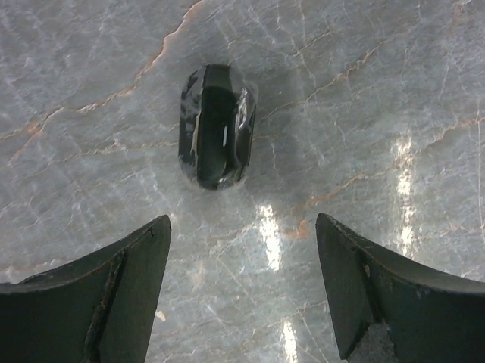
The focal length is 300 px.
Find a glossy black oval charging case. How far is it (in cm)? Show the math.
Location: (217, 101)
Opposite edges: (207, 188), (223, 65)
Size in the image = √((223 − 207)² + (188 − 65)²) = 124 px
Physical size ≈ 6.4 cm
Distance from the camera = focal length × physical size ÷ size in the image = 300 × 6.4 ÷ 124 = 15.5 cm
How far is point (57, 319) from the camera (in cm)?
6.0
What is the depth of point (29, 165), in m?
0.200
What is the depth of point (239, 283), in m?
0.205
